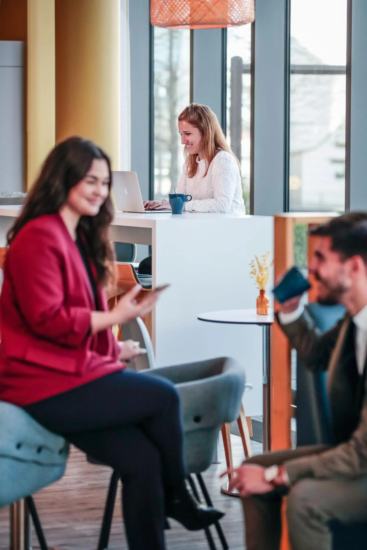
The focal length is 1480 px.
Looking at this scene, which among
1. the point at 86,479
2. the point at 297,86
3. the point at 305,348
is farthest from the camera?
the point at 297,86

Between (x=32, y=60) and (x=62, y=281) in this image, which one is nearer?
(x=62, y=281)

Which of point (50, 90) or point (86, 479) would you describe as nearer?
point (86, 479)

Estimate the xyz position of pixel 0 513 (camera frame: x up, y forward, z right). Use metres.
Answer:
(-0.88, 5.47, -0.68)

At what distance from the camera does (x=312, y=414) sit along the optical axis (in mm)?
3852

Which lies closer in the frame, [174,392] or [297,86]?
[174,392]

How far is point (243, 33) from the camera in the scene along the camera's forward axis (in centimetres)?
1198

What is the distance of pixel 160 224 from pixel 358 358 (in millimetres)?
3170

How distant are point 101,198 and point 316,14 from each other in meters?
7.07

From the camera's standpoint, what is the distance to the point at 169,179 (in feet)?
43.2

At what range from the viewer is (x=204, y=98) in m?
12.5

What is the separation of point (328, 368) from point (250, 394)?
3591 mm

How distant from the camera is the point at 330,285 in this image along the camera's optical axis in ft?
10.9

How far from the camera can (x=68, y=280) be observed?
3.89 metres

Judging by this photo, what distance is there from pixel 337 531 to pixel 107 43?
940 cm

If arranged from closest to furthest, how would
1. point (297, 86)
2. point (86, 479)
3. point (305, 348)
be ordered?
1. point (305, 348)
2. point (86, 479)
3. point (297, 86)

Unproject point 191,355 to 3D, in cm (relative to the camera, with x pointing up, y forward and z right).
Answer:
(-37, 676, 3)

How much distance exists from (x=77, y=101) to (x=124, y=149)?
2.23 ft

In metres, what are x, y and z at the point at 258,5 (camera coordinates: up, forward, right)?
(2.10, 11.53, 0.59)

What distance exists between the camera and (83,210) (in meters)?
4.10

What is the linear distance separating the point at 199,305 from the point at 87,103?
599cm

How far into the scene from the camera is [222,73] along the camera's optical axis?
40.5ft

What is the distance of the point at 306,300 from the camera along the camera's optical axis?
4066 millimetres
